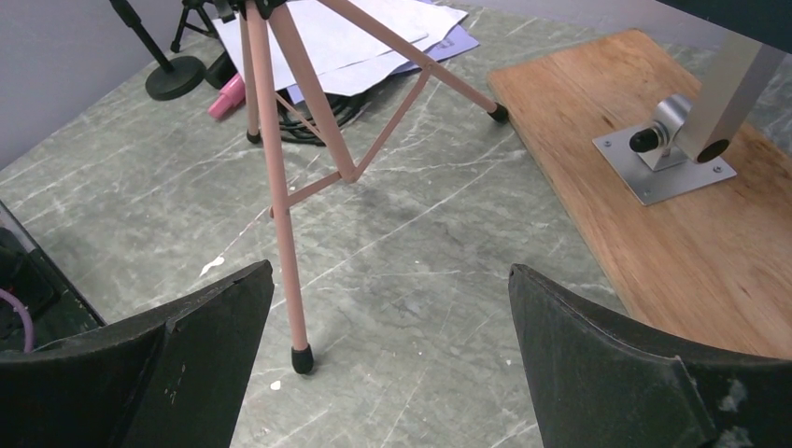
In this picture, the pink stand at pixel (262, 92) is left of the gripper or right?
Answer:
left
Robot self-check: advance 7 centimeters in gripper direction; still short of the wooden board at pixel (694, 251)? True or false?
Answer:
true
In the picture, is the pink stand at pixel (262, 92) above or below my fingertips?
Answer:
above
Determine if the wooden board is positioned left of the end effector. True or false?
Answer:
false
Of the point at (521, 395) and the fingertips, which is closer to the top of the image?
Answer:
the fingertips
